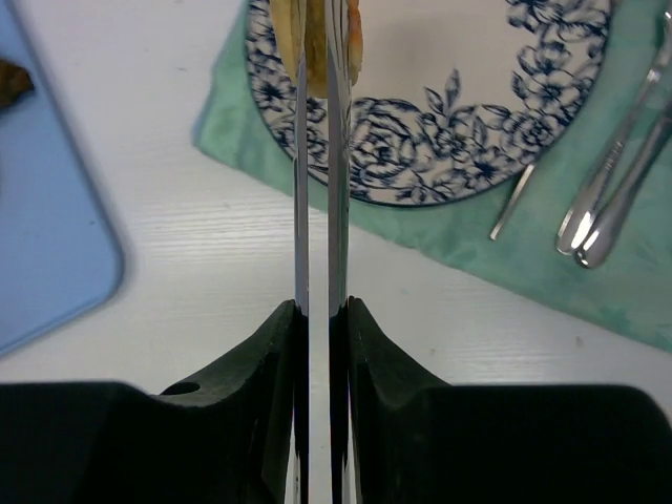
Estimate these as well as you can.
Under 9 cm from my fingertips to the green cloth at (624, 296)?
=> No
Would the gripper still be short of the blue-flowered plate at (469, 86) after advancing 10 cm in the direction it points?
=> Yes
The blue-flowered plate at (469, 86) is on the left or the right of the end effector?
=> right
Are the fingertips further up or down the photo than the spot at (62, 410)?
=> Up
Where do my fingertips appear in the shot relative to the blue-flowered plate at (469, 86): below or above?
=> Below
